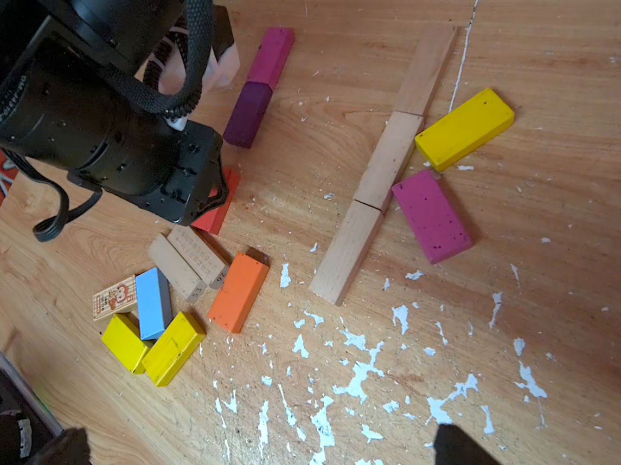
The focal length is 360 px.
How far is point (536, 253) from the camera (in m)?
0.238
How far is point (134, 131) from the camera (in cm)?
22.3
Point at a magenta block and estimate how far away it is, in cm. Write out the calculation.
Location: (271, 56)
Edge pixels: (260, 82), (283, 27)
Apparent size = sqrt((283 - 260)^2 + (82 - 27)^2) = 60 px
Physical size ≈ 5.9 cm
Distance from the camera = focal length * physical size / apparent size = 360 * 5.9 / 60 = 35.4 cm
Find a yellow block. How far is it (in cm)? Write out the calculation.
Location: (485, 117)
Edge pixels: (453, 111), (477, 147)
Apparent size = sqrt((477 - 453)^2 + (147 - 111)^2) = 43 px
Physical size ≈ 3.2 cm
Distance from the camera = focal length * physical size / apparent size = 360 * 3.2 / 43 = 26.8 cm
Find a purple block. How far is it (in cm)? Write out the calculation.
Location: (441, 234)
Edge pixels: (410, 177), (453, 255)
Apparent size = sqrt((453 - 410)^2 + (255 - 177)^2) = 89 px
Physical size ≈ 6.1 cm
Distance from the camera = focal length * physical size / apparent size = 360 * 6.1 / 89 = 24.7 cm
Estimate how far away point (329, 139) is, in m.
0.329
